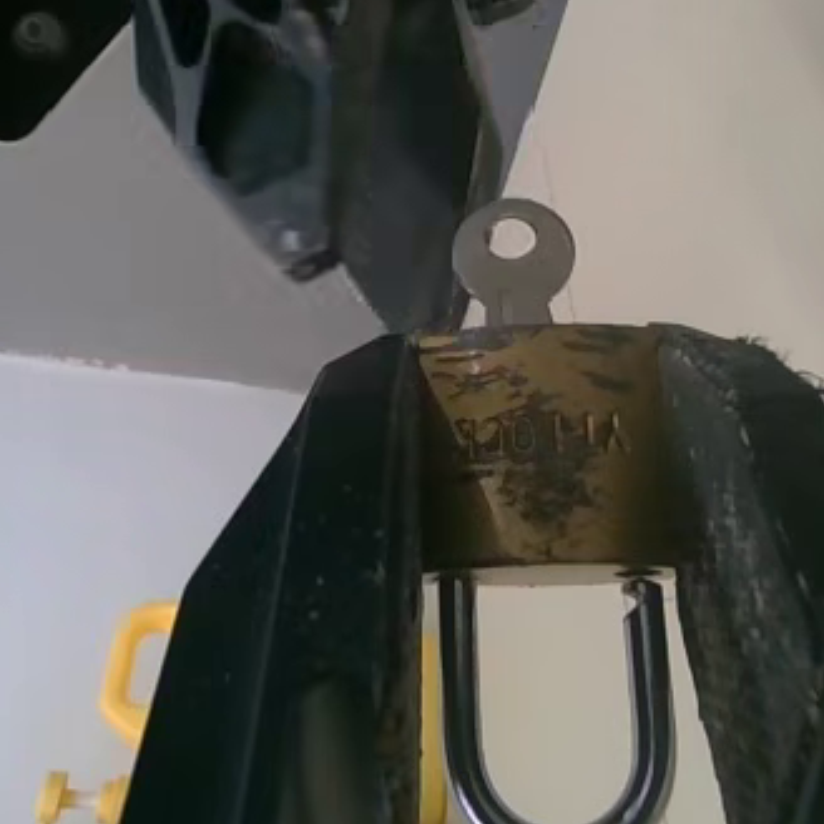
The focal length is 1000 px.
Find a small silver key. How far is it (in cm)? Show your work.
Position in the image: (513, 254)
Edges: (453, 261), (574, 261)
Size in pixels = 574 − 453 = 121 px
True size ≈ 1.3 cm
Depth = focal length × true size ÷ size in pixels = 1000 × 1.3 ÷ 121 = 10.7 cm
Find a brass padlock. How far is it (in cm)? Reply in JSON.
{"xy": [533, 471], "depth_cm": 8.6}
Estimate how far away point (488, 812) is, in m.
0.096
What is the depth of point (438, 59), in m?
0.110
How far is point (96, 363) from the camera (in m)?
0.847
